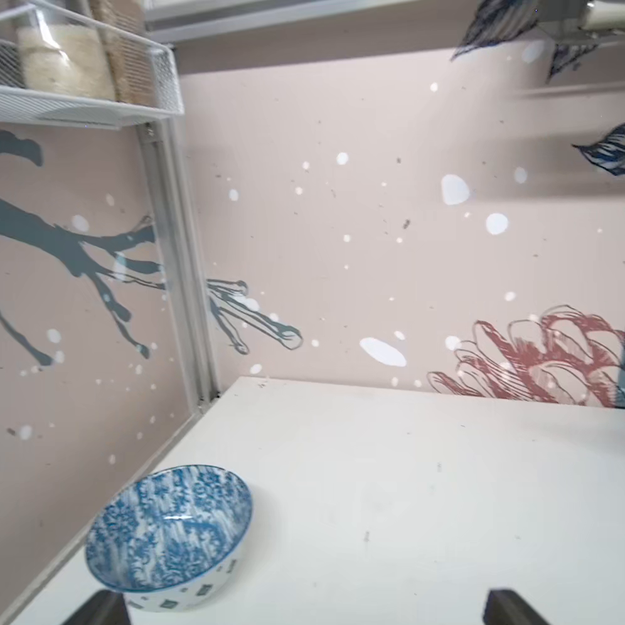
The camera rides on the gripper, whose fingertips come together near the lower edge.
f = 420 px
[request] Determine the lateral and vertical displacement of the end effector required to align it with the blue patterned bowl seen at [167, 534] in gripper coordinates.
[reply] Shift 0.118 m left and 0.188 m down.
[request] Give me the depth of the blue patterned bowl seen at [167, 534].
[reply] About 0.354 m.
